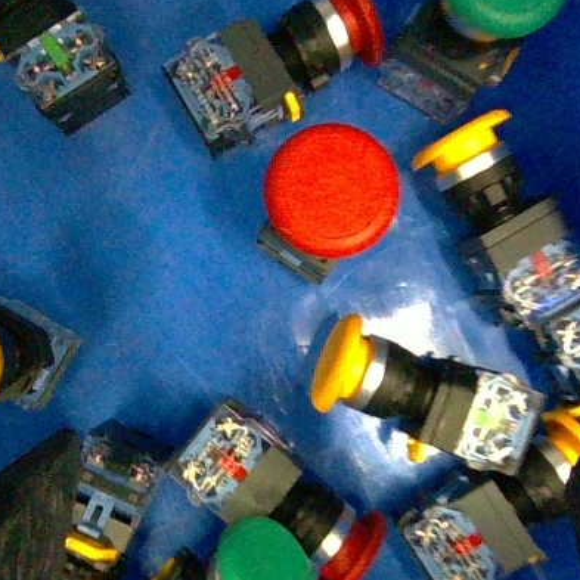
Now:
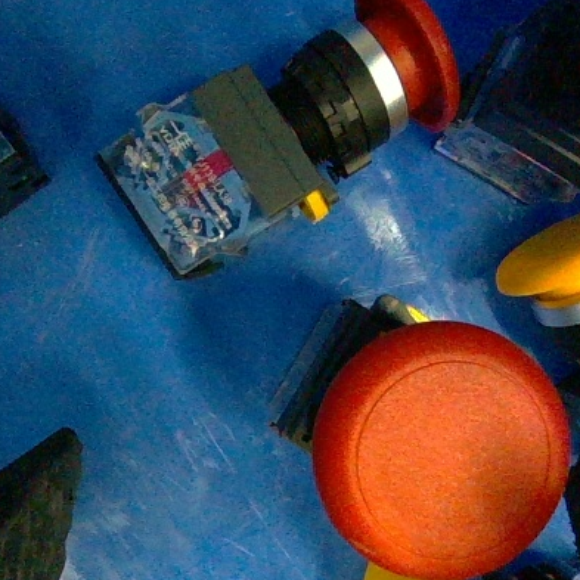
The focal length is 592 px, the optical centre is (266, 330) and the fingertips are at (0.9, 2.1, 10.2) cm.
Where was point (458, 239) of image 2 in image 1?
[392, 143]
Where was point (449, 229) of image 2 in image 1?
[387, 137]
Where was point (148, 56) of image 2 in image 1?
[199, 17]
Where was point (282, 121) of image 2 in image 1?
[273, 51]
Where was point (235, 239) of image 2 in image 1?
[240, 119]
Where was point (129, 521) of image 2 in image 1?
[164, 316]
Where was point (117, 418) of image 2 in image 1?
[161, 247]
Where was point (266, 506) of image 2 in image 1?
[255, 312]
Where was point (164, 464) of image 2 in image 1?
[189, 279]
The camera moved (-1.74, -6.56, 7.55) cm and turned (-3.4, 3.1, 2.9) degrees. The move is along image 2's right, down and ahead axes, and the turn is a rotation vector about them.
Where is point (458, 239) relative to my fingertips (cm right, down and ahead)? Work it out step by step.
In image 1: (392, 143)
Lens distortion: small
Corrected for the turn = (392, 143) rotated by (3.4, -3.1, -2.9) degrees = (351, 100)
Disparity in y = 100 - 239 = -139 px
Pixels from centre = 100 - 330 = -230 px
Depth = (focal length * move down - pixels from centre * move ahead) / disparity = (592 * (-6.56) - (-230) * 7.55) / (-139) = (-3883.52 - (-1736.5)) / (-139) = -2147.02 / (-139) = 15.4 cm
Right of the camera = (x - centre x) * depth / focal length = (458 - 266) * 15.4 / 592 = 5.0 cm
Down from the camera = (y - centre y) * depth / focal length = (239 - 330) * 15.4 / 592 = -2.4 cm
Offset = (right, down, depth) - fingertips = (5.0, -2.4, 15.4) - (0.9, 2.1, 10.2) = (4.1, -4.5, 5.2) cm
Is that point where the fingertips would close? no
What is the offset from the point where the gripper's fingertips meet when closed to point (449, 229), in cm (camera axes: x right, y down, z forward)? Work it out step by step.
In image 1: (387, 137)
Lens distortion: small
Corrected for the turn = (387, 137) rotated by (3.4, -3.1, -2.9) degrees = (345, 94)
Disparity in y = 94 - 229 = -135 px
Pixels from centre = 94 - 330 = -236 px
Depth = (focal length * move down - pixels from centre * move ahead) / disparity = (592 * (-6.56) - (-236) * 7.55) / (-135) = (-3883.52 - (-1781.8)) / (-135) = -2101.72 / (-135) = 15.6 cm
Right of the camera = (x - centre x) * depth / focal length = (449 - 266) * 15.6 / 592 = 4.8 cm
Down from the camera = (y - centre y) * depth / focal length = (229 - 330) * 15.6 / 592 = -2.7 cm
Offset = (right, down, depth) - fingertips = (4.8, -2.7, 15.6) - (0.9, 2.1, 10.2) = (3.9, -4.8, 5.4) cm
Is that point where the fingertips would close? no
